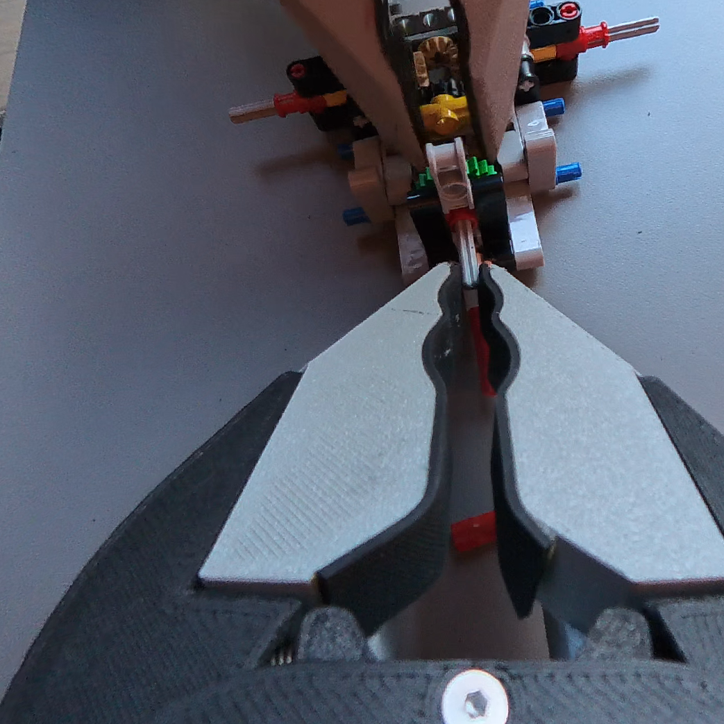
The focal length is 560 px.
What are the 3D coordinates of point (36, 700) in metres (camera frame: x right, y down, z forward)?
(-0.029, 0.032, 0.063)

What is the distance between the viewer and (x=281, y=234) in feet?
0.620

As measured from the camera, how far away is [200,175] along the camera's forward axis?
0.207 meters

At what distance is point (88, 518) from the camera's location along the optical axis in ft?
0.614

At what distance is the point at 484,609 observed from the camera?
0.459 ft

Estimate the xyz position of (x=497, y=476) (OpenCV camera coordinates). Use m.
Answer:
(0.022, 0.017, 0.084)

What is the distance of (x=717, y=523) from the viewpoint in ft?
0.212

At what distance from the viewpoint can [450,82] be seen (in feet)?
0.492

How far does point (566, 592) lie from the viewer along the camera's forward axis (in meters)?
0.068

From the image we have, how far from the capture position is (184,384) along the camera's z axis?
0.187 meters

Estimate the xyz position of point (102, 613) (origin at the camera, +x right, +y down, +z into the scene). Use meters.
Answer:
(-0.026, 0.027, 0.070)

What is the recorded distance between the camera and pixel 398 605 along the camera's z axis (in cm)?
7.6
